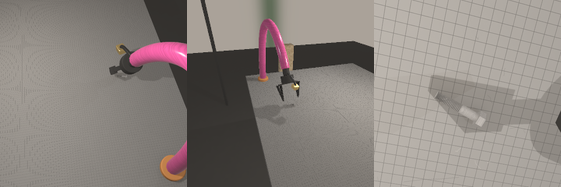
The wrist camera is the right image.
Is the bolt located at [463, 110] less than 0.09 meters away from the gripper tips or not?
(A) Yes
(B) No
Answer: A
